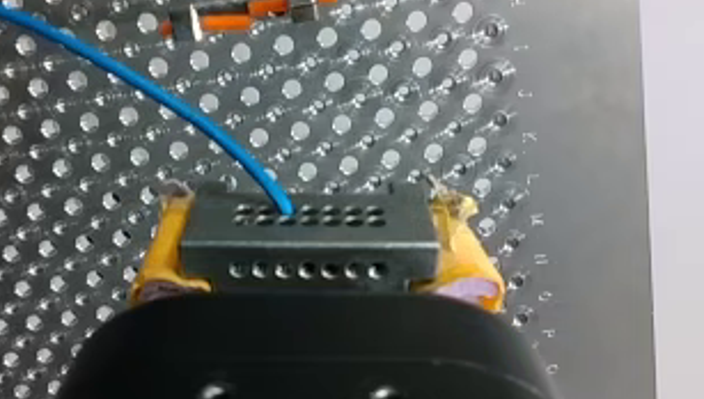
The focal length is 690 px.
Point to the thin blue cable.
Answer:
(58,37)

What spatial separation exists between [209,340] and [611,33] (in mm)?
296

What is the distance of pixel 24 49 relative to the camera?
12.58 inches

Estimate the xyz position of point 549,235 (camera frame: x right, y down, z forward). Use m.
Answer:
(0.099, 0.018, 0.353)

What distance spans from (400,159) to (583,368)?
0.157 metres

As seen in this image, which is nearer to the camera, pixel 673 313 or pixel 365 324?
pixel 365 324

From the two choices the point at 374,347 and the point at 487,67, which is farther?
the point at 487,67

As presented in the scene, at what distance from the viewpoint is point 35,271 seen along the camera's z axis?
0.356 meters

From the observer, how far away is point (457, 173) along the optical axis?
0.334 metres

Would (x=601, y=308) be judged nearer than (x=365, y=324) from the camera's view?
No

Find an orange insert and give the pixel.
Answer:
[255,8]

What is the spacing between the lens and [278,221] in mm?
119

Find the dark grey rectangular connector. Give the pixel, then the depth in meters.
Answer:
[306,241], 0.114 meters

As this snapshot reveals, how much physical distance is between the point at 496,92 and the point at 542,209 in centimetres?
6.4

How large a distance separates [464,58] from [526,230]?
3.58 inches

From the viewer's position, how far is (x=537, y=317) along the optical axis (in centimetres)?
37.0

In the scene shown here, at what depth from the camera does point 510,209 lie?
342 millimetres

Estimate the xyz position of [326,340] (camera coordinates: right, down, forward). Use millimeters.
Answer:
(-3, 17, 83)

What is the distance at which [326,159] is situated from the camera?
33.1 centimetres

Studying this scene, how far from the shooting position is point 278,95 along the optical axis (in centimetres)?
32.3
